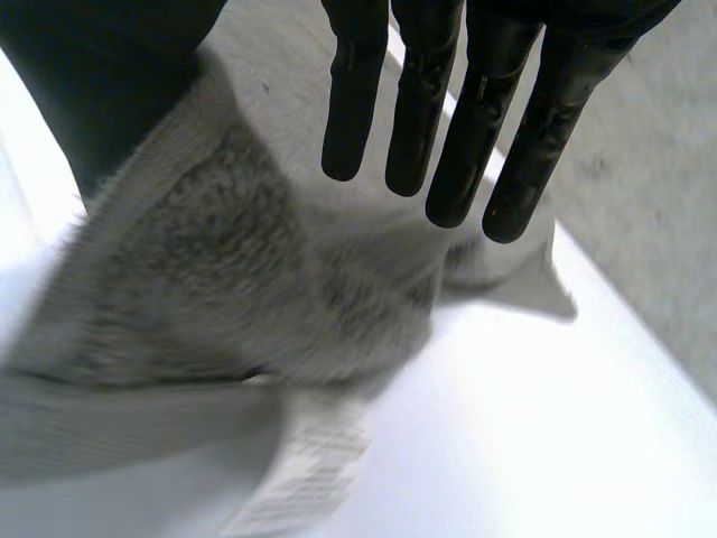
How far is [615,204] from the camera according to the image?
1.675 feet

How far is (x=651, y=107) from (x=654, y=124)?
2.0cm

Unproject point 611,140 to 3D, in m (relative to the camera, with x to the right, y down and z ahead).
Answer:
(0.296, -0.144, 0.504)

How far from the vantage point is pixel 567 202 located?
543mm

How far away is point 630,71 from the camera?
48.4cm

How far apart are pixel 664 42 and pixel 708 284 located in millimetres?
261

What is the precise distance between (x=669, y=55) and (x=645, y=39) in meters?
0.030

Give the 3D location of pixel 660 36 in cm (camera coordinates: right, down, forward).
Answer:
(32.5, -24.3, 46.4)

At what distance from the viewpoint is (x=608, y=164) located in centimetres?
50.9

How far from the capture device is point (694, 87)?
1.485 feet

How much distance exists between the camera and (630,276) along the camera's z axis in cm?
51.1

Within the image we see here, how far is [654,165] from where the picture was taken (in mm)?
482

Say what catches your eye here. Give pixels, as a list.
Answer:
- white label (304, 472)
- towel (225, 281)

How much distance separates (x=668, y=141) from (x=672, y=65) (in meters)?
0.078

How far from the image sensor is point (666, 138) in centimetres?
47.3
